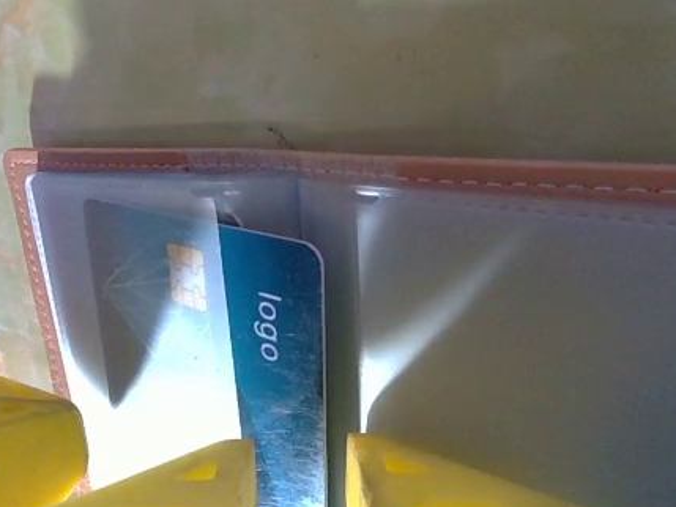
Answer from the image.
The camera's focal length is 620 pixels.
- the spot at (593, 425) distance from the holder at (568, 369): 0.8 cm.
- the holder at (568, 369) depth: 8.3 cm.
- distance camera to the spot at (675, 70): 6.8 cm.
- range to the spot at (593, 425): 8.4 cm.
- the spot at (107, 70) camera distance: 11.6 cm.
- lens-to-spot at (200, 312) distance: 10.1 cm.
